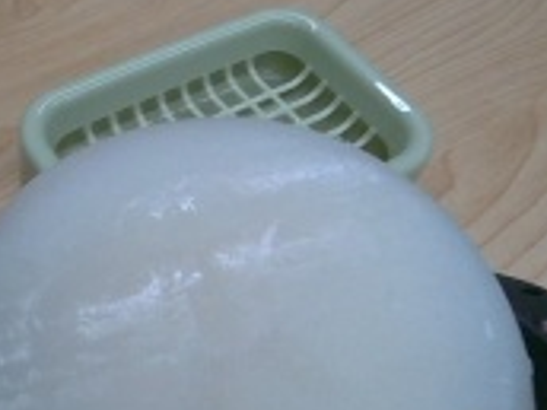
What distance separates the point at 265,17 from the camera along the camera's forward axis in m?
0.26

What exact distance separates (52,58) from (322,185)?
216mm

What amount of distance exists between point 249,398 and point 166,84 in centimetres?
18.5

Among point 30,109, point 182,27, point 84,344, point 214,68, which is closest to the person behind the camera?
point 84,344

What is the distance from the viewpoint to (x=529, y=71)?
12.71 inches

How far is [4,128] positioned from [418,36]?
18.3cm

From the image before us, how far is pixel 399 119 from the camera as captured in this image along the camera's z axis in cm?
24.3

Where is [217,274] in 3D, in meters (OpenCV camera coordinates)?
(-0.006, 0.007, 0.072)

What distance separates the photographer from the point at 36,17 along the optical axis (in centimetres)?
28.0

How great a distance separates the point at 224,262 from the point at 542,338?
37 mm

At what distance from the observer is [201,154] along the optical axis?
0.08 metres

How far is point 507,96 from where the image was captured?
1.017ft

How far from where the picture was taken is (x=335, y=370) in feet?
0.23

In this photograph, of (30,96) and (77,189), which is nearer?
(77,189)

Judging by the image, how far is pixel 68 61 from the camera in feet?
0.88

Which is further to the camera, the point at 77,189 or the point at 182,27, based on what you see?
the point at 182,27

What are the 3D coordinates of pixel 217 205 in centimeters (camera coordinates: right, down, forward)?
(-0.6, 0.0, 7.7)
